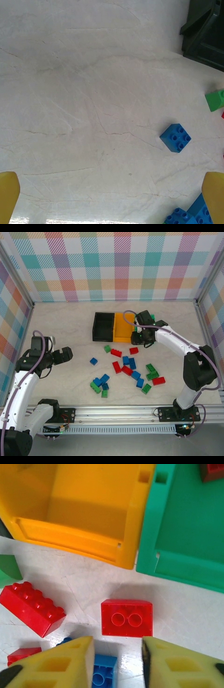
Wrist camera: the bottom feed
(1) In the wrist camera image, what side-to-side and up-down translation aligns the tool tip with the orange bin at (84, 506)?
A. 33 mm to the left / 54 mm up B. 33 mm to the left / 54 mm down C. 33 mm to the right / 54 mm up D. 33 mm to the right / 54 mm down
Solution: A. 33 mm to the left / 54 mm up
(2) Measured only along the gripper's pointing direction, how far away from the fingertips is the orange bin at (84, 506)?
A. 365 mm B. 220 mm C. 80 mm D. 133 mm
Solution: D. 133 mm
